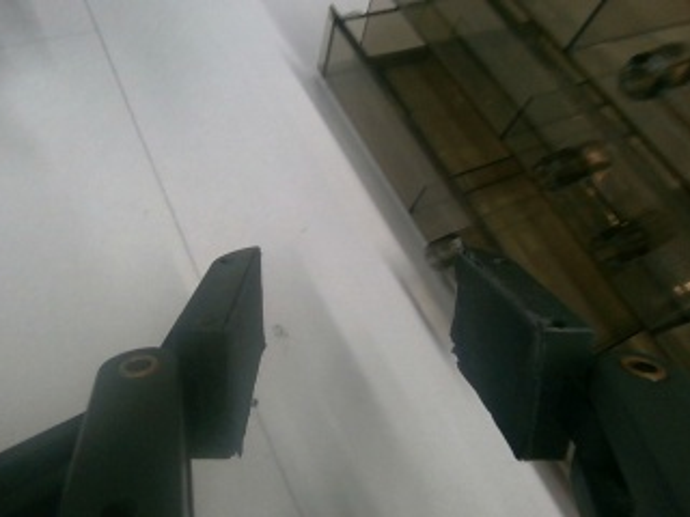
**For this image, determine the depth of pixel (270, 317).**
5.8 inches

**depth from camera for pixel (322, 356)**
5.8 inches

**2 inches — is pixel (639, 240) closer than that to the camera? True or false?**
False

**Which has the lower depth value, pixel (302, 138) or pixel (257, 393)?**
Pixel (257, 393)

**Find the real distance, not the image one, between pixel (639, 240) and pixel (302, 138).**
4.6 inches

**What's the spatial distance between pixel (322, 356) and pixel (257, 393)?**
0.9 inches

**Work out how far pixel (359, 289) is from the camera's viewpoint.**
6.3 inches

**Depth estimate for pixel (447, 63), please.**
6.4 inches

